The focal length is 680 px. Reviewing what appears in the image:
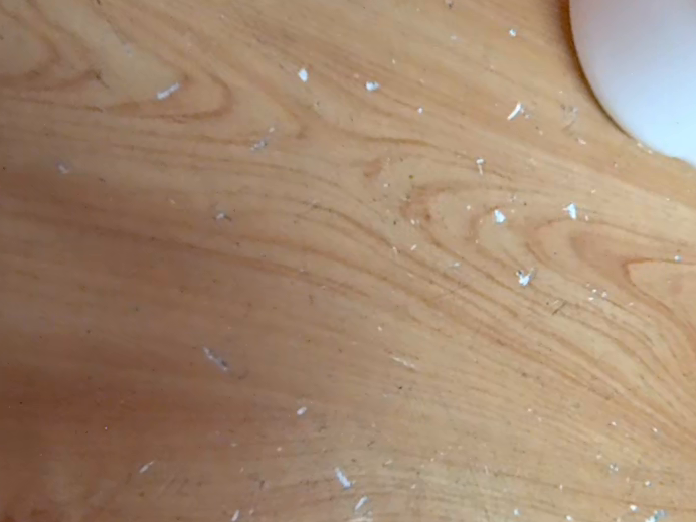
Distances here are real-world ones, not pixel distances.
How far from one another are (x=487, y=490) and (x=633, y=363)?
64mm

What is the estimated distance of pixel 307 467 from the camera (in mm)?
158

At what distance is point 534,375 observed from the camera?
18.5cm

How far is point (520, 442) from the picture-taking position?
0.179 m

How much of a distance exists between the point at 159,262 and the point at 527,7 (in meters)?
0.132

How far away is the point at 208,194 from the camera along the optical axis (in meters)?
0.164

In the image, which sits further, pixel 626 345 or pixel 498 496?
pixel 626 345

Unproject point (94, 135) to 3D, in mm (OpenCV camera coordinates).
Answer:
(-53, -24, 158)

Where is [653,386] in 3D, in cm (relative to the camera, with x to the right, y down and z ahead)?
(9.7, 3.7, 20.0)

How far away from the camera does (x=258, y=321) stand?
6.36 inches

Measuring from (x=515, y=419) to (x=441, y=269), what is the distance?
0.145 feet

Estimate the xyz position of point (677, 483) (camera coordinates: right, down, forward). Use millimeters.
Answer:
(104, 65, 195)

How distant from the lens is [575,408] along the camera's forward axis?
18.8 cm

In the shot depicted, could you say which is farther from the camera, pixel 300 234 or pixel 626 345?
pixel 626 345

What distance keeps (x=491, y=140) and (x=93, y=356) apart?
11.8 centimetres

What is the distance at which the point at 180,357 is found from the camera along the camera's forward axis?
15.4 cm

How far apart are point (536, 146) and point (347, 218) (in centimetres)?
6.6

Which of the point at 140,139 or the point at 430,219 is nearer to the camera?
the point at 140,139

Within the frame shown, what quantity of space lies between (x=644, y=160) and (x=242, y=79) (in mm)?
130

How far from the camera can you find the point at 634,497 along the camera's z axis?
0.618 ft

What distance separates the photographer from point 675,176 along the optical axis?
0.723 feet
